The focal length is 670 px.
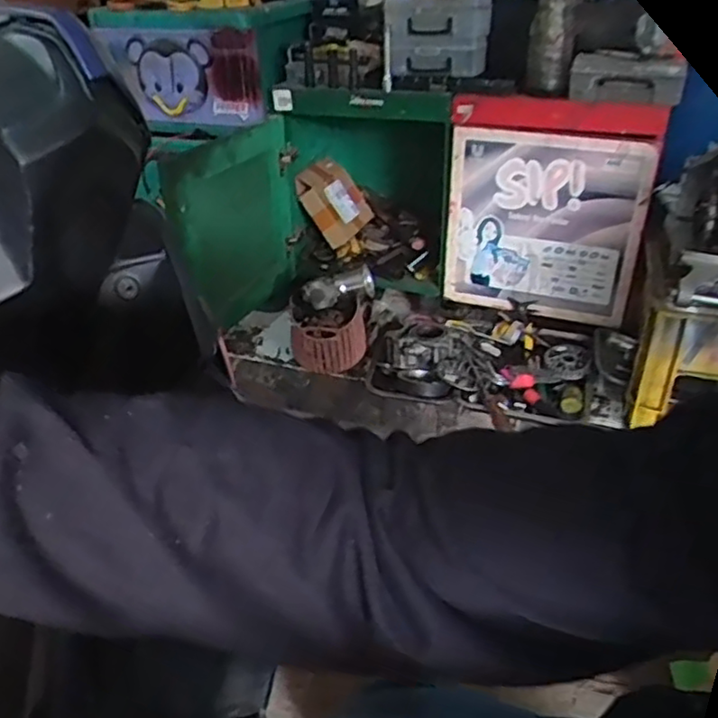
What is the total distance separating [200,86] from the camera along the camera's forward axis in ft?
4.663

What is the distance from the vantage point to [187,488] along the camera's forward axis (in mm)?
261

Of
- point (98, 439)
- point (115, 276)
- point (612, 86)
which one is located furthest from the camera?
point (612, 86)

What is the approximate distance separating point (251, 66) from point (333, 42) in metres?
0.217

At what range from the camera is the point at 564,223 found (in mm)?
1456

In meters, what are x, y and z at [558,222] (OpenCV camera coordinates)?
(0.432, -0.296, 1.459)

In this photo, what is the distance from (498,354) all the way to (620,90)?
577 mm

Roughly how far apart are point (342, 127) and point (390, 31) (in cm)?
22.9

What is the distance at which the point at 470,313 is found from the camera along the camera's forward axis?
165.4cm

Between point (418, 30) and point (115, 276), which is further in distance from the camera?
point (418, 30)

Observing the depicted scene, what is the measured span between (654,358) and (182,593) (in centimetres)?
111.4

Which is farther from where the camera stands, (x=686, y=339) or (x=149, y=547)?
(x=686, y=339)

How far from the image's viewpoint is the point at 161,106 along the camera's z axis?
1455 millimetres

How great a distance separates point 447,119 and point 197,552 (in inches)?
52.90

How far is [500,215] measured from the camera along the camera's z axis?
1492mm

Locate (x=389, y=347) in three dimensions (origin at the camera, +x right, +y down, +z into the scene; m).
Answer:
(0.065, -0.024, 1.448)

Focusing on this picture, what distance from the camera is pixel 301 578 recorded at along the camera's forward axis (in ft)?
0.934

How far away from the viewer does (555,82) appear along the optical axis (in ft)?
4.524

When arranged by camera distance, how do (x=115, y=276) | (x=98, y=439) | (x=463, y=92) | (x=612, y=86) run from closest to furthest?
(x=98, y=439) → (x=115, y=276) → (x=612, y=86) → (x=463, y=92)

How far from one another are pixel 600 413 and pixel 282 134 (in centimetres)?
91.3

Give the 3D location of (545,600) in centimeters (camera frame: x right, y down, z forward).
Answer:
(7.8, 10.1, 28.1)

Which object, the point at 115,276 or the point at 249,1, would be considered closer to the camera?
the point at 115,276

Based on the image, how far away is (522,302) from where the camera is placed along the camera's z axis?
1556 millimetres
